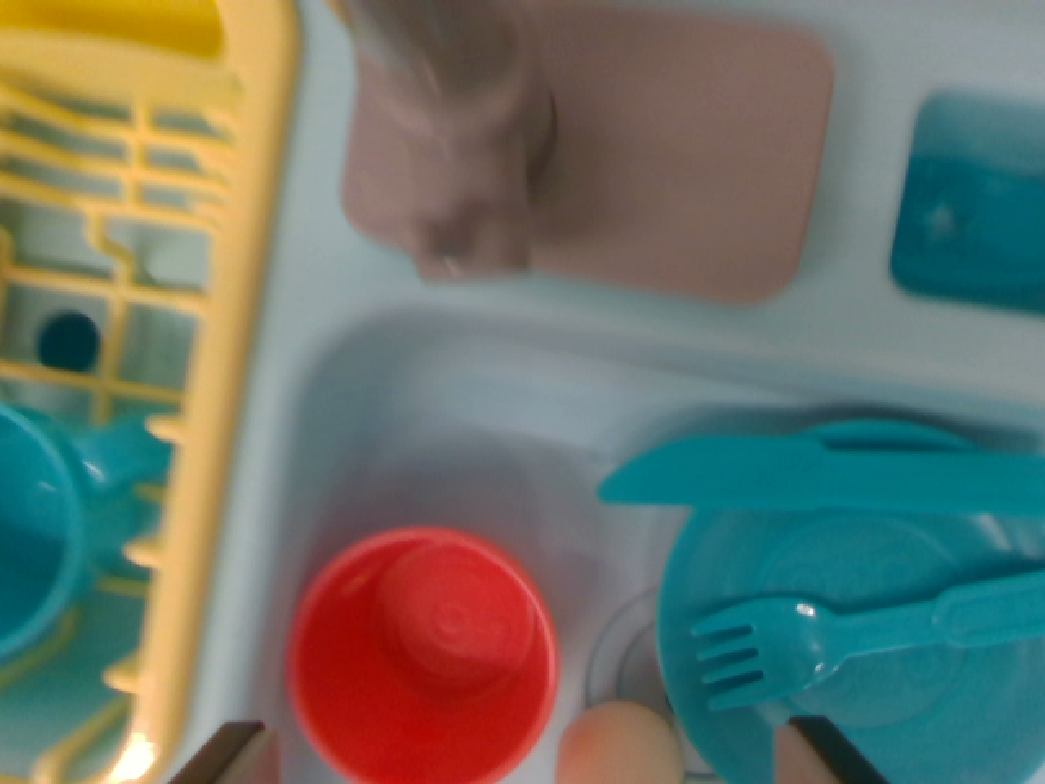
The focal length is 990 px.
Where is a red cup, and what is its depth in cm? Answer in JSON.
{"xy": [426, 652], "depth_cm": 25.6}
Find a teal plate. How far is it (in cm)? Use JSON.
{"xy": [944, 714], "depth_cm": 24.0}
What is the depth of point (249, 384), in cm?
19.5
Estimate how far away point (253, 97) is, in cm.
18.6
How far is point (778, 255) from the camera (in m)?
0.178
